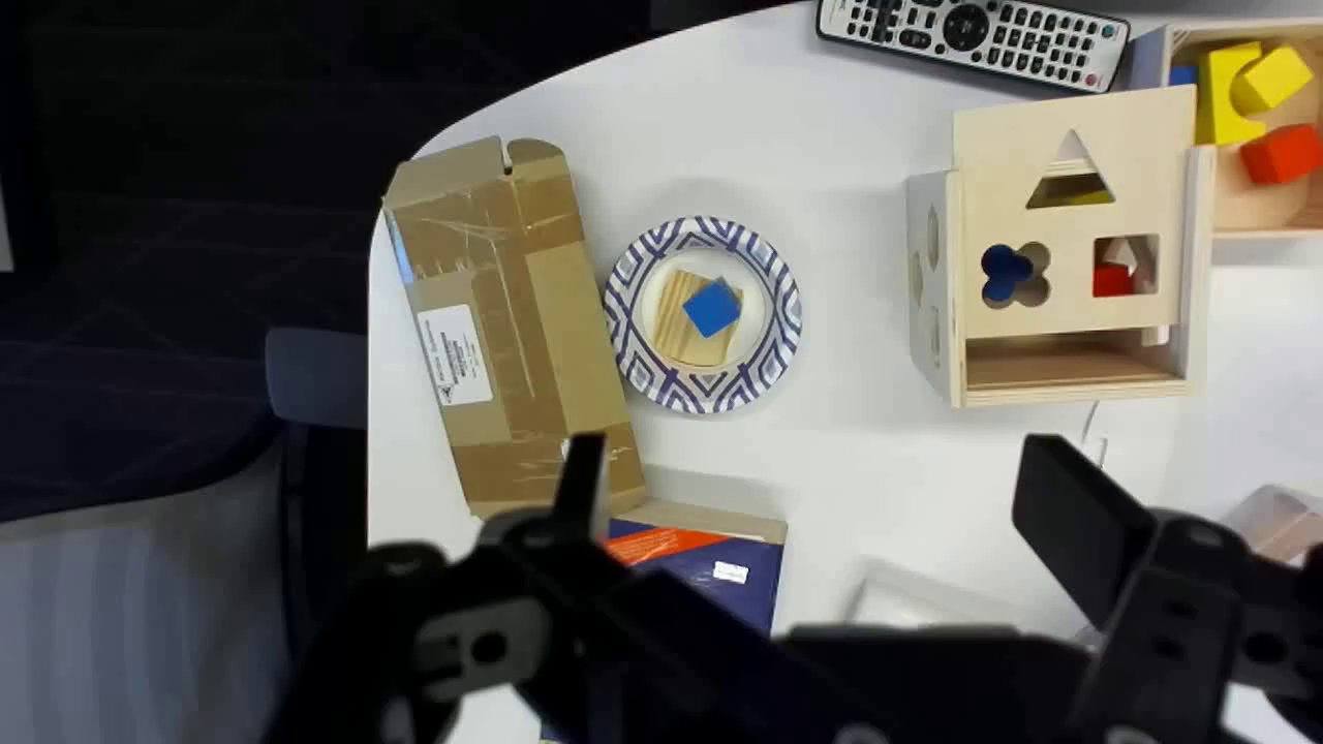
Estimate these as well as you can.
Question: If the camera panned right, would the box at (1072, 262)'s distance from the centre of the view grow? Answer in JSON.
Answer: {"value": "no"}

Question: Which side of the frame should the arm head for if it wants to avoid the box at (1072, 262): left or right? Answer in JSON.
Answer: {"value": "left"}

